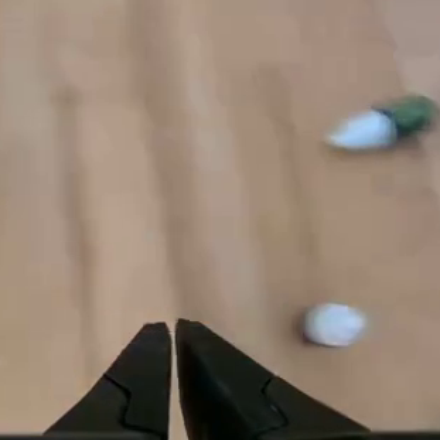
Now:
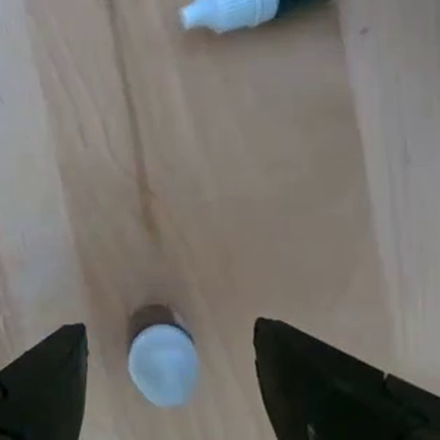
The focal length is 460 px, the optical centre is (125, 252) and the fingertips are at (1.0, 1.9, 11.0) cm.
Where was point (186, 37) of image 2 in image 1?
[330, 152]
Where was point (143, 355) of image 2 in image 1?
[318, 320]
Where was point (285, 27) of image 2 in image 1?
[390, 150]
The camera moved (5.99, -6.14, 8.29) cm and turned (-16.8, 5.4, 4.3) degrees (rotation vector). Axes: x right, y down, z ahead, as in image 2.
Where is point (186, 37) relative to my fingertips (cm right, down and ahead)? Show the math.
Match in image 1: (330, 152)
Lens distortion: small
Corrected for the turn = (330, 152) rotated by (16.8, -5.4, -4.3) degrees = (287, -12)
Disparity in x = 287 − 186 = 101 px
Pixels from centre = 287 − 125 = 162 px
Depth = (focal length × move right − pixels from centre × move ahead) ÷ disparity = (460 × 5.99 − 162 × 8.29) ÷ 101 = (2755.4 − 1342.98) ÷ 101 = 1412.42 ÷ 101 = 14.0 cm
Right of the camera = (x − centre x) × depth ÷ focal length = (186 − 125) × 14.0 ÷ 460 = 1.9 cm
Down from the camera = (y − centre y) × depth ÷ focal length = (37 − 252) × 14.0 ÷ 460 = -6.5 cm
Offset = (right, down, depth) − fingertips = (1.9, -6.5, 14.0) − (1.0, 1.9, 11.0) = (0.9, -8.4, 3.0) cm
Between the fingers? no
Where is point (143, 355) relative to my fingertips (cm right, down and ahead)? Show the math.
Match in image 1: (318, 320)
Lens distortion: small
Corrected for the turn = (318, 320) rotated by (16.8, -5.4, -4.3) degrees = (269, 171)
Disparity in y = 171 − 355 = -184 px
Pixels from centre = 171 − 252 = -81 px
Depth = (focal length × move down − pixels from centre × move ahead) ÷ disparity = (460 × (-6.14) − (-81) × 8.29) ÷ (-184) = (-2824.4 − (-671.49)) ÷ (-184) = -2152.91 ÷ (-184) = 11.7 cm
Right of the camera = (x − centre x) × depth ÷ focal length = (143 − 125) × 11.7 ÷ 460 = 0.5 cm
Down from the camera = (y − centre y) × depth ÷ focal length = (355 − 252) × 11.7 ÷ 460 = 2.6 cm
Offset = (right, down, depth) − fingertips = (0.5, 2.6, 11.7) − (1.0, 1.9, 11.0) = (-0.5, 0.7, 0.7) cm
Between the fingers? yes
